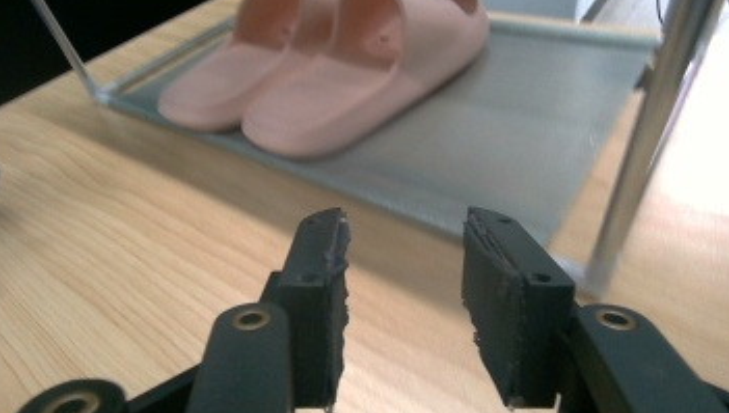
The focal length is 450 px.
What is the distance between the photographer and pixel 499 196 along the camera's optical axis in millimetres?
274

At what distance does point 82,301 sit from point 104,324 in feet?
0.096

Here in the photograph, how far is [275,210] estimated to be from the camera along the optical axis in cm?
30.1

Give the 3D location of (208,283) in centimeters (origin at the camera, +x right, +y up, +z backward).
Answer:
(-9.1, -4.5, -26.4)

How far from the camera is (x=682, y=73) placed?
13.7 centimetres

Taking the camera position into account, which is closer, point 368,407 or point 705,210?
point 368,407

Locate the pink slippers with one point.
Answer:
(333,65)

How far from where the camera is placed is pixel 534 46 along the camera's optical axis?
0.395 meters

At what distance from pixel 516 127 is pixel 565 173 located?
0.183 feet

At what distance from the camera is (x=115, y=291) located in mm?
270

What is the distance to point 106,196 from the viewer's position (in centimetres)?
34.3

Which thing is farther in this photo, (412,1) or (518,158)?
(412,1)

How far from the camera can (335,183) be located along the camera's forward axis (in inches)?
11.96

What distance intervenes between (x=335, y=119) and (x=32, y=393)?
234 mm

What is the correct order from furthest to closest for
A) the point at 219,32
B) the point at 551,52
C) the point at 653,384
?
the point at 219,32 > the point at 551,52 > the point at 653,384

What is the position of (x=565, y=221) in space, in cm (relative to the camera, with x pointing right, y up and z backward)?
(11.3, -0.8, -25.2)

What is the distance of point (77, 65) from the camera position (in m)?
0.435

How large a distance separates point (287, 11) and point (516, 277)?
1.328 ft
